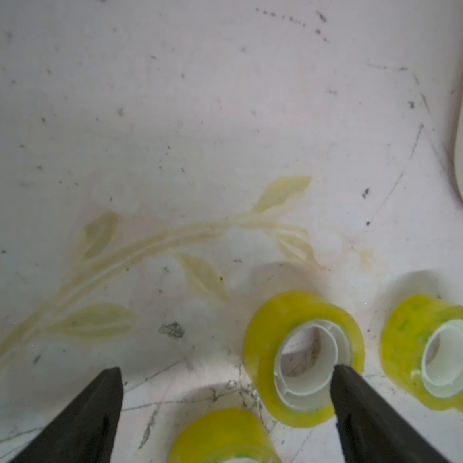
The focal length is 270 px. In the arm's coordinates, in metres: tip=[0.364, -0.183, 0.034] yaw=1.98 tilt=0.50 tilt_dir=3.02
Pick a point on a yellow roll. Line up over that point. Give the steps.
Yellow roll: at (296, 399)
Going straight down, the gripper lands at: (215, 357)
Offset right in the image ~ 0.032 m
Offset up in the image ~ -0.016 m
Image right, in the arm's axes = (cos(yaw), sin(yaw)) = (cos(1.98), sin(1.98)) = (-0.398, 0.917)
Image up, in the arm's axes = (-sin(yaw), cos(yaw)) = (-0.917, -0.398)
Move = offset right * image right + offset up * image up = 0.032 * (-0.398, 0.917) + (-0.016) * (-0.917, -0.398) = (0.002, 0.036) m
Goal = tip + move = (0.364, -0.183) + (0.002, 0.036) = (0.366, -0.147) m
Distance to move = sqrt(0.002**2 + 0.036**2) = 0.036 m
Lined up already (within 0.02 m)? 0.036 >= 0.02, so no
